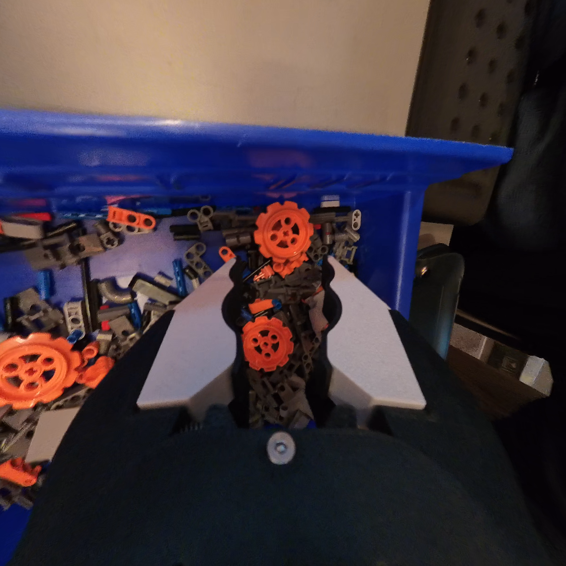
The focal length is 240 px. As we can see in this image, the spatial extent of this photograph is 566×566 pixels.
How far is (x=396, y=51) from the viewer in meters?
0.174

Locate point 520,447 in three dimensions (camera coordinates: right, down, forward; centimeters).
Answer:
(23.7, 16.4, 23.7)

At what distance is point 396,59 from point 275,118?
0.105m

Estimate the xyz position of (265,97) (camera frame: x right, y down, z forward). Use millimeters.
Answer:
(-12, -121, 154)

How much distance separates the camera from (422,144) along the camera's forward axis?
0.270ft

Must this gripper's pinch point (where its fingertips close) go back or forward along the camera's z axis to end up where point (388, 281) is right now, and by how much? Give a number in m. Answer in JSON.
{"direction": "forward", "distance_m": 0.022}

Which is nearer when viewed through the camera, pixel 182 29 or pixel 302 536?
pixel 302 536

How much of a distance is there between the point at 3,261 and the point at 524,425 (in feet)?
1.467

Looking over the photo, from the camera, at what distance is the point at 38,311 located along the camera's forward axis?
137 mm

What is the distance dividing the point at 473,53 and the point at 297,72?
132 mm

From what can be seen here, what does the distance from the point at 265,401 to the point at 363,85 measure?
0.251 metres

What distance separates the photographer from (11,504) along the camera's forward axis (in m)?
0.146

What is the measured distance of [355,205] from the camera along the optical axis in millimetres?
189

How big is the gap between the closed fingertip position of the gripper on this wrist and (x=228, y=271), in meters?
0.046

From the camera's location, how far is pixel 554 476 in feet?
0.659

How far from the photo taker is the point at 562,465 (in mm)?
198

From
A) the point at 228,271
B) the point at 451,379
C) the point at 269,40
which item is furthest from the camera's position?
the point at 269,40

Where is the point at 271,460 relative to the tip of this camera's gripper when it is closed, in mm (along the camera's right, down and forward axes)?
(-2, 51, -103)

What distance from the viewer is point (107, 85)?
128mm

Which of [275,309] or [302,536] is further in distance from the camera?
[275,309]

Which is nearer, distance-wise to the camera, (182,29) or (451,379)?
(451,379)

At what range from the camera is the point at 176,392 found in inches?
2.50

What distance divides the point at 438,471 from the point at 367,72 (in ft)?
0.750

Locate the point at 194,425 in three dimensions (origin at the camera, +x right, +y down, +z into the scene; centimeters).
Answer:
(-2.4, 3.9, 6.5)

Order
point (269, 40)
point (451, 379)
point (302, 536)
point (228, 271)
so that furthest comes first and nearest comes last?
point (269, 40)
point (228, 271)
point (451, 379)
point (302, 536)

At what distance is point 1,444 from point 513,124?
17.09 inches

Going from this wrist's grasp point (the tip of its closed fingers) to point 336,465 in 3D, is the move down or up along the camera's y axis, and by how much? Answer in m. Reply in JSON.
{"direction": "down", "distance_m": 0.051}
